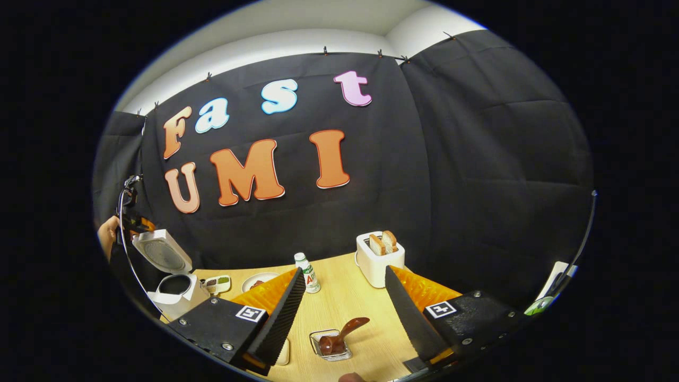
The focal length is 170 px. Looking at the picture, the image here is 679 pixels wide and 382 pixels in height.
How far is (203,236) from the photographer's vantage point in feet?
2.17

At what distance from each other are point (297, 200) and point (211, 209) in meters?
0.47

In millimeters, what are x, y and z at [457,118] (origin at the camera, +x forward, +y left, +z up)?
(606, -564, 417)

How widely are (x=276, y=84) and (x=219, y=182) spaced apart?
2.110ft

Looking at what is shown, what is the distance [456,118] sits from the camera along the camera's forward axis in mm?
612

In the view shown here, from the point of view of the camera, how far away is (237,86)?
1.993 ft

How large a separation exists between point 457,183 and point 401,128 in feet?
1.49

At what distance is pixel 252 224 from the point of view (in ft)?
2.44

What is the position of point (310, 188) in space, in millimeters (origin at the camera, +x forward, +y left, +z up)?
(788, 147, 29)

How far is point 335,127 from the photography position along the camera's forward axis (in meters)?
0.78

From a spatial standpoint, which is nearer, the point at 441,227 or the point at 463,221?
the point at 463,221

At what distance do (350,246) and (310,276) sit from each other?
15.66 inches

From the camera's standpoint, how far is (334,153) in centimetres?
78.9

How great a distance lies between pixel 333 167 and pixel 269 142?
0.34 m

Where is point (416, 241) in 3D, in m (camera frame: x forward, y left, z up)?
(0.914, -0.449, -0.325)

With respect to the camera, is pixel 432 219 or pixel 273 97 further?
pixel 432 219

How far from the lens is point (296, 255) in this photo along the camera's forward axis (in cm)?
51.0

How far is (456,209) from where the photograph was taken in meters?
0.70

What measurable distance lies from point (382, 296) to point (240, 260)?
0.74 meters

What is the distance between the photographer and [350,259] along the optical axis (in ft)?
2.43

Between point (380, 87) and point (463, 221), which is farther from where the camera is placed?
point (380, 87)
